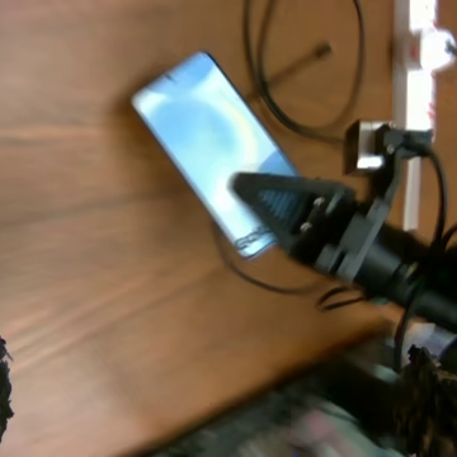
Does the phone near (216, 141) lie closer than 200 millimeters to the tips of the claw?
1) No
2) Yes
1) No
